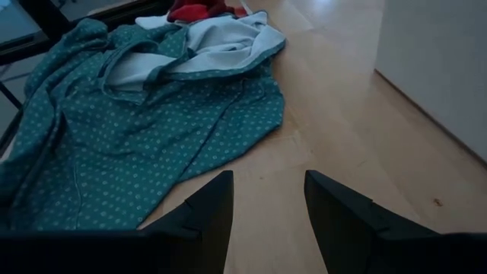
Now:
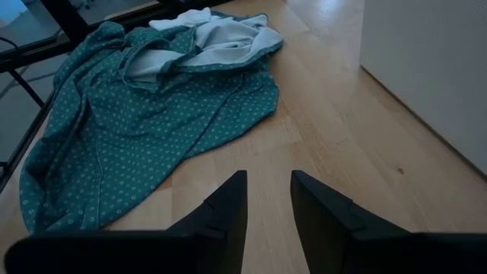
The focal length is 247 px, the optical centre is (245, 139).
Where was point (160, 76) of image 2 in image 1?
[148, 84]
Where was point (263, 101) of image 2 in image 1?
[267, 112]
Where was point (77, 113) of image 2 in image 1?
[50, 128]
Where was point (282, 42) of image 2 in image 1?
[285, 41]
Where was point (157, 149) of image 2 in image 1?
[145, 171]
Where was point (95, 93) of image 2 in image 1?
[71, 105]
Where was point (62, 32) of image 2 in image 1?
[39, 29]
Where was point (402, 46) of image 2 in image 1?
[432, 51]
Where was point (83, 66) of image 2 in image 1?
[57, 72]
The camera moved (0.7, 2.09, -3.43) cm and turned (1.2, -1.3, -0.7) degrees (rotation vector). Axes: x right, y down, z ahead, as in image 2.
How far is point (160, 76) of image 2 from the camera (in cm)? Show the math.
Same point in image 1: (148, 84)
Lens distortion: small
Without the rotation = (148, 84) rotated by (-1.2, 1.3, 0.7) degrees = (155, 89)
Shift in y = 89 - 76 = 13 px
Pixels from centre = 89 - 139 = -50 px
Depth = (focal length × move down - pixels from centre × move ahead) / shift = (247 × 2.09 - (-50) × (-3.43)) / 13 = (516.23 - 171.5) / 13 = 344.73 / 13 = 26.5 cm
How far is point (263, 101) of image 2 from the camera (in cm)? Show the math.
Same point in image 1: (267, 112)
Lens distortion: small
Without the rotation = (267, 112) rotated by (-1.2, 1.3, 0.7) degrees = (273, 117)
Shift in y = 117 - 101 = 16 px
Pixels from centre = 117 - 139 = -22 px
Depth = (focal length × move down - pixels from centre × move ahead) / shift = (247 × 2.09 - (-22) × (-3.43)) / 16 = (516.23 - 75.46) / 16 = 440.77 / 16 = 27.5 cm
